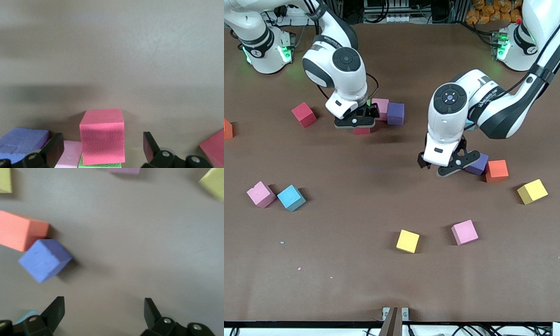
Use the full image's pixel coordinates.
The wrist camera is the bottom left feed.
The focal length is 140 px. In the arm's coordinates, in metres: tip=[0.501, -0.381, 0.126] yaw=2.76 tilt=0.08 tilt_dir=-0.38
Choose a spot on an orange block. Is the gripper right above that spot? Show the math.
Orange block: at (21, 231)
Going straight down, the gripper lands at: (113, 276)
Offset right in the image ≈ -0.160 m
Offset up in the image ≈ 0.098 m
Image right, in the arm's axes = (cos(yaw), sin(yaw)) = (cos(2.76), sin(2.76)) = (-0.928, 0.372)
Image up, in the arm's axes = (-sin(yaw), cos(yaw)) = (-0.372, -0.928)
Move = offset right × image right + offset up × image up = -0.160 × (-0.928, 0.372) + 0.098 × (-0.372, -0.928) = (0.112, -0.150) m
New position = tip + move = (0.501, -0.381) + (0.112, -0.150) = (0.613, -0.531) m
Distance to move = √(0.112² + (-0.150)²) = 0.187 m
Lined up (within 0.02 m)? 0.187 ≥ 0.02, so no
